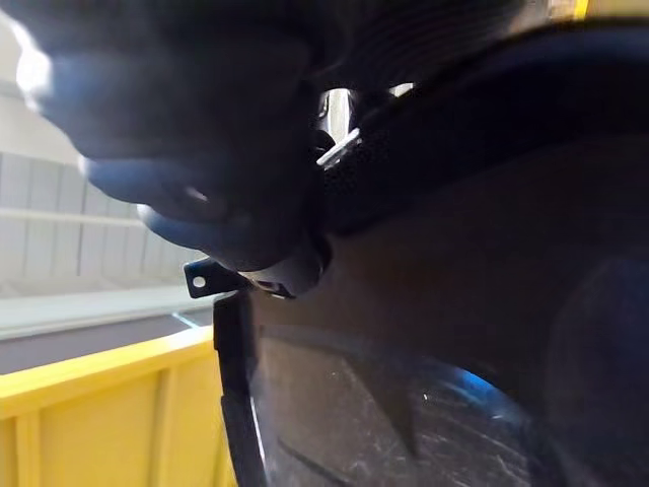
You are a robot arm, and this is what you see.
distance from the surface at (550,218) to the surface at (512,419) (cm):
5
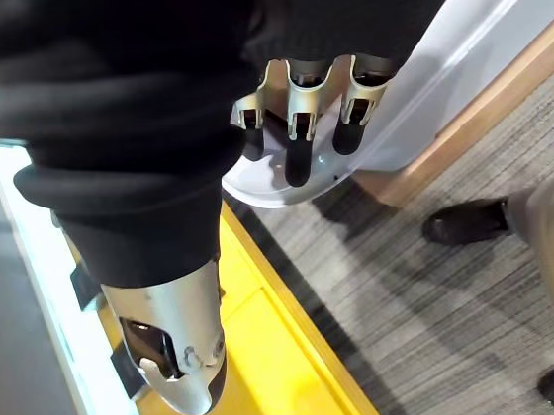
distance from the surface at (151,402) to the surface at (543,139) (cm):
85
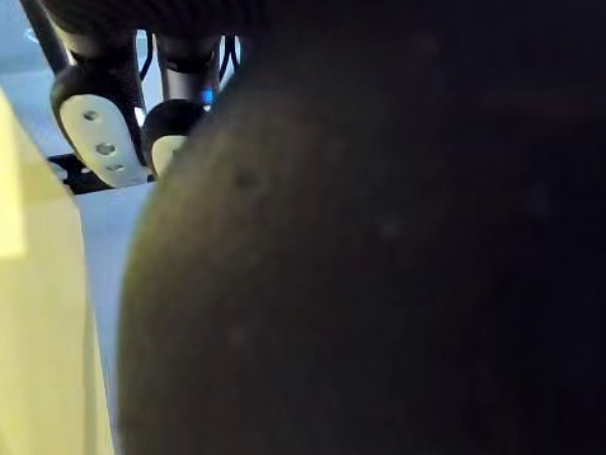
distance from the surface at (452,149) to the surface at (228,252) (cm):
4
